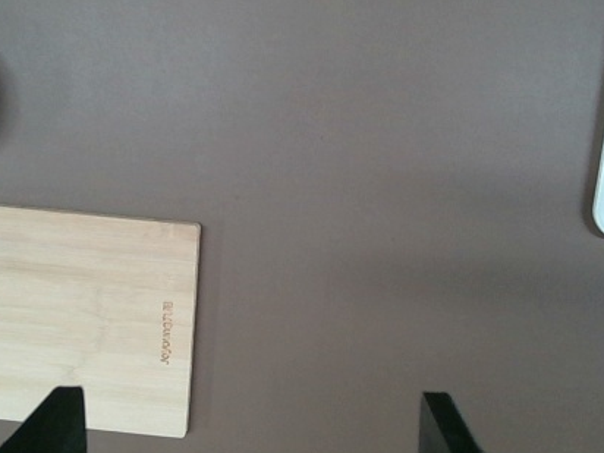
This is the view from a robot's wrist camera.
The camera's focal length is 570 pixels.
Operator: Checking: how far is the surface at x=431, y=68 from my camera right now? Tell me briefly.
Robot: The surface at x=431, y=68 sits 567 millimeters from the camera.
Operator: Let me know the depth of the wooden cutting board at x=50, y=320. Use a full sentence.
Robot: From where the picture was taken, the wooden cutting board at x=50, y=320 is about 599 millimeters away.
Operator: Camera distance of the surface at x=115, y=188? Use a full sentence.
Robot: The estimated depth of the surface at x=115, y=188 from the camera is 584 millimeters.
